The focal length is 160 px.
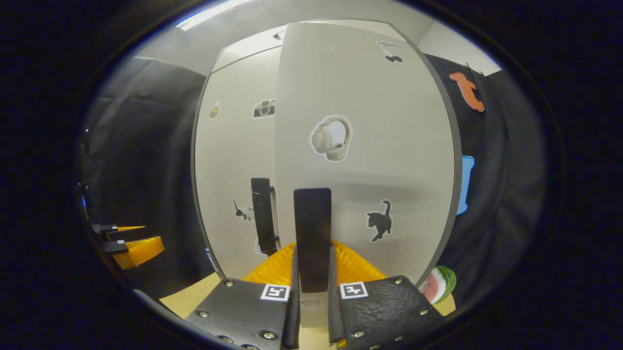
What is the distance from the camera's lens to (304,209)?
0.419 feet

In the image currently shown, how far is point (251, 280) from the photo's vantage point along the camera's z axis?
0.251 feet
